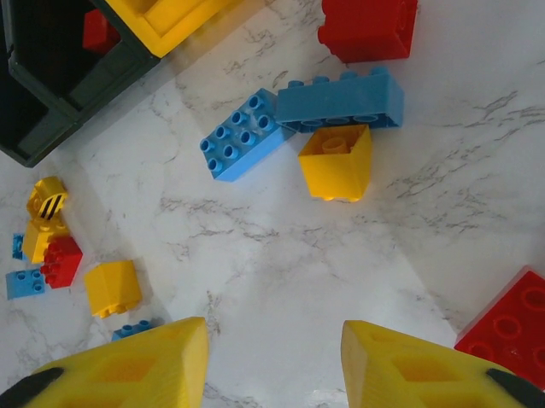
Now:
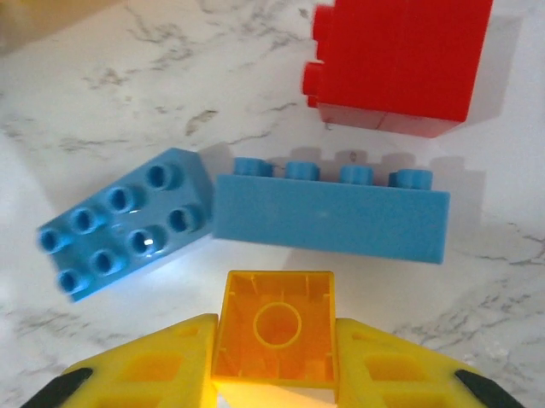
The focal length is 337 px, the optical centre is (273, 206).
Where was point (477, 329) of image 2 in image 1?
[446, 174]
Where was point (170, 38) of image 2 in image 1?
[264, 38]
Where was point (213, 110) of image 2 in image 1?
[286, 70]
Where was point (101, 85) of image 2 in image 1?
[231, 71]
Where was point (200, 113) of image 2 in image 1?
[279, 73]
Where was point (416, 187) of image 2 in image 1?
[375, 75]
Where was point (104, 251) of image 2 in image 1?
[229, 145]
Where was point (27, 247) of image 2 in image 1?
[194, 165]
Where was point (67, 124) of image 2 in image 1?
[214, 95]
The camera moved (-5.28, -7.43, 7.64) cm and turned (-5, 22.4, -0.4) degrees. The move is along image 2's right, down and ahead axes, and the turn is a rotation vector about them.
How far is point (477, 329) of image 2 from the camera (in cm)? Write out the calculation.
Same point in image 1: (446, 174)
Lens distortion: small
Corrected for the turn = (446, 174) rotated by (5, -22.4, 0.4) degrees = (302, 149)
Shift in y = 149 - 329 = -180 px
Pixels from centre = 149 - 206 = -57 px
Depth = (focal length · move down - pixels from centre · move ahead) / shift = (337 · (-7.43) - (-57) · 7.64) / (-180) = (-2503.91 - (-435.48)) / (-180) = -2068.43 / (-180) = 11.5 cm
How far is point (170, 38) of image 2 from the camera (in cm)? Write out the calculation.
Same point in image 1: (264, 38)
Lens distortion: small
Corrected for the turn = (264, 38) rotated by (5, -22.4, 0.4) degrees = (121, -20)
Shift in y = -20 - 38 = -58 px
Pixels from centre = -20 - 206 = -226 px
Depth = (focal length · move down - pixels from centre · move ahead) / shift = (337 · (-7.43) - (-226) · 7.64) / (-58) = (-2503.91 - (-1726.64)) / (-58) = -777.27 / (-58) = 13.4 cm
